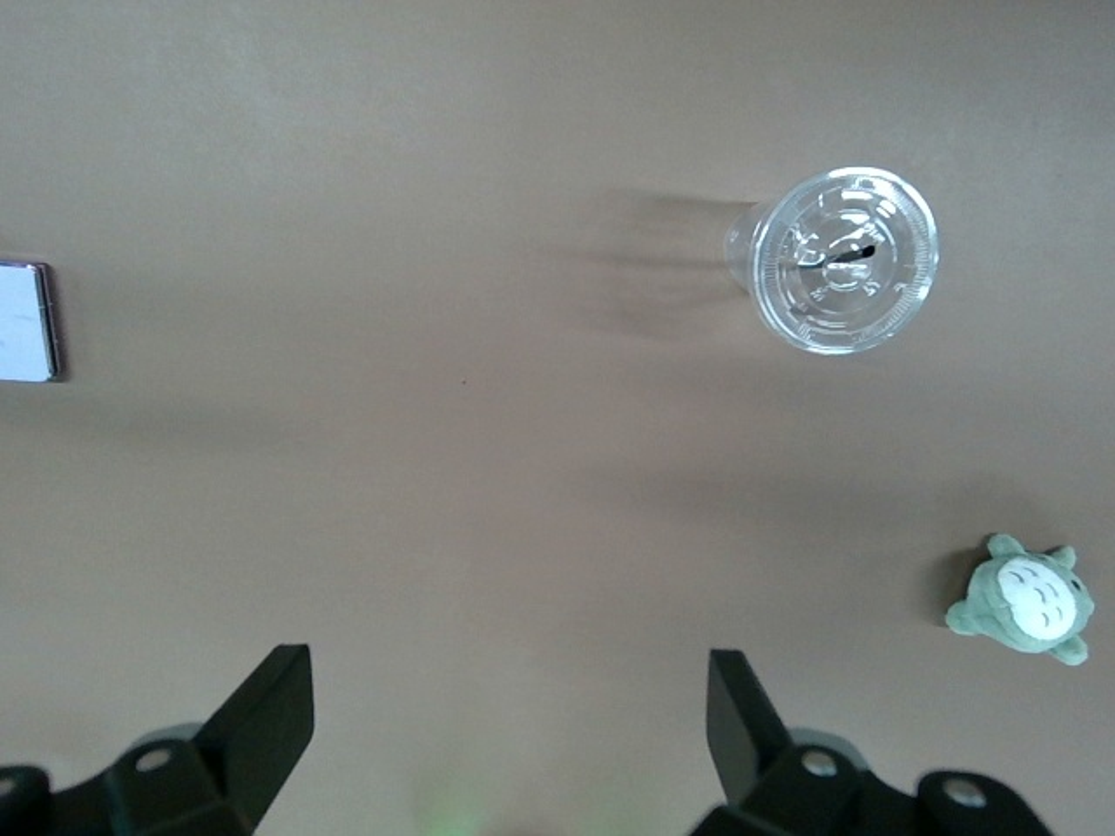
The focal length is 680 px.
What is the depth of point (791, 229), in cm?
35.0
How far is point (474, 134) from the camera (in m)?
0.46
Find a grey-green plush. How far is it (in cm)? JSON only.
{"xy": [1025, 601], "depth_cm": 51.9}
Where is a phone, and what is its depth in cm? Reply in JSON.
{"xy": [27, 321], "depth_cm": 47.7}
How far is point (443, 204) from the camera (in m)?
0.48
